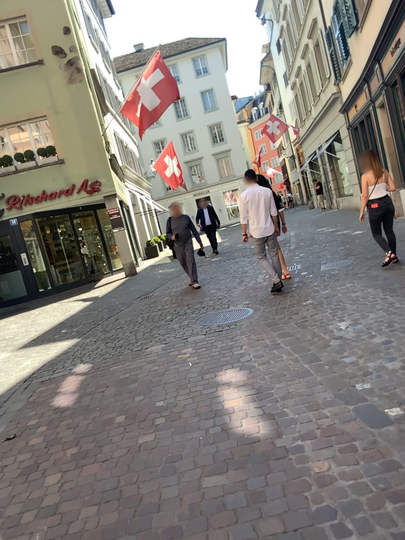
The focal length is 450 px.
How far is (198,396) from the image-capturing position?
3.34 meters

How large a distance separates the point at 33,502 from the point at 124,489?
21.1 inches

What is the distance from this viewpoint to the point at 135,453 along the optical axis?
2.70 metres

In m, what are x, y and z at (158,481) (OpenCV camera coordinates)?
(-0.24, 1.12, 2.35)

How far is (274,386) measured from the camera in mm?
3230

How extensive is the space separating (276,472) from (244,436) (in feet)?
1.40

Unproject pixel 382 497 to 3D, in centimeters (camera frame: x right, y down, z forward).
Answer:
(75, 97, 189)

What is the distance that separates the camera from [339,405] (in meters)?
2.74

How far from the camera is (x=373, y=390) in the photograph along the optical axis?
283cm

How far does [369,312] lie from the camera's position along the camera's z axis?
4398 millimetres

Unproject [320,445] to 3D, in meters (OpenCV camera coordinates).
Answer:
(0.62, 0.93, 2.36)

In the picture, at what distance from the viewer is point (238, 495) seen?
2092mm

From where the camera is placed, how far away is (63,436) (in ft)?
10.5

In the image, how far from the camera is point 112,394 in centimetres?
381

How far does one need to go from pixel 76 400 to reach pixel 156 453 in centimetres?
149
